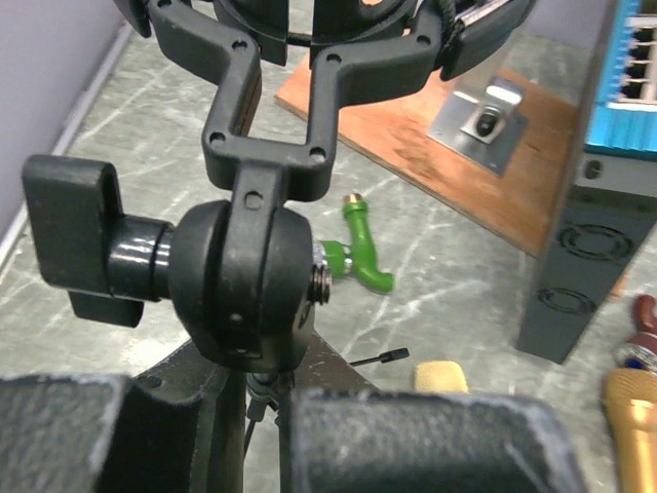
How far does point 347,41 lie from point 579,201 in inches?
7.03

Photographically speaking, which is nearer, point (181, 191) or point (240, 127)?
point (240, 127)

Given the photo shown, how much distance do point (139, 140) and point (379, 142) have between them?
26.8 centimetres

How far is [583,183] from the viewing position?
212 mm

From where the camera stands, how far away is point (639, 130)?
0.699ft

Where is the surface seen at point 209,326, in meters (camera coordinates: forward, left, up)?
(0.075, 0.021, -0.014)

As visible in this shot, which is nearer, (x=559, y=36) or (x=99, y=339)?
(x=99, y=339)

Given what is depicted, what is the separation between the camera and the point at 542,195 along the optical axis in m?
0.533

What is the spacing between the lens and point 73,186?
74mm

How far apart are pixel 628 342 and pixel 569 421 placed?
0.101 m

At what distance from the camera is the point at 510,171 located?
0.535 metres

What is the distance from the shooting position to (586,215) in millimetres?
255

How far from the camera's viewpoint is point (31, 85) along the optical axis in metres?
0.419

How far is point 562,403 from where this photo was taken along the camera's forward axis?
45.7cm

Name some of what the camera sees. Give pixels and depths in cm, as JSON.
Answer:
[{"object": "round shock mount", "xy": [269, 33], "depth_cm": 12.8}]

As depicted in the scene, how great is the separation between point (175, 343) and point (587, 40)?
2.193 ft

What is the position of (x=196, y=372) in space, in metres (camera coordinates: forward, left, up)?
(0.079, 0.024, -0.023)

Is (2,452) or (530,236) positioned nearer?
(2,452)
